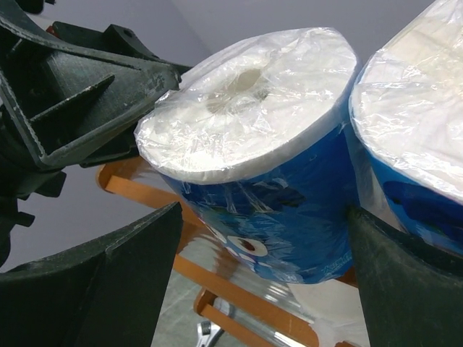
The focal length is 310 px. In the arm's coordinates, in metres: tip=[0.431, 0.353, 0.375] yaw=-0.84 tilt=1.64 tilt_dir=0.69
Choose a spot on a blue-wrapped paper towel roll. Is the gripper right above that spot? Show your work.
Blue-wrapped paper towel roll: pixel (244, 135)
Going straight down, the gripper lands at: (336, 291)
Error right in the image ≈ 0.016 m (as if seen from straight overhead; perspective puts the point's pixel left of the landing spot)
Error up in the image ≈ 0.003 m
Image right, in the arm's axes = (cos(yaw), sin(yaw)) = (cos(-0.84), sin(-0.84)) = (0.667, -0.745)
Image up, in the arm's axes = (-sin(yaw), cos(yaw)) = (0.745, 0.667)
Move = error right × image right + error up × image up = 0.016 × (0.667, -0.745) + 0.003 × (0.745, 0.667) = (0.013, -0.010) m
Goal = tip + move = (0.431, 0.353) + (0.013, -0.010) = (0.444, 0.343) m
Length of the move = √(0.013² + (-0.010)²) = 0.016 m
Lined up (within 0.02 m)? 0.016 < 0.02, so yes
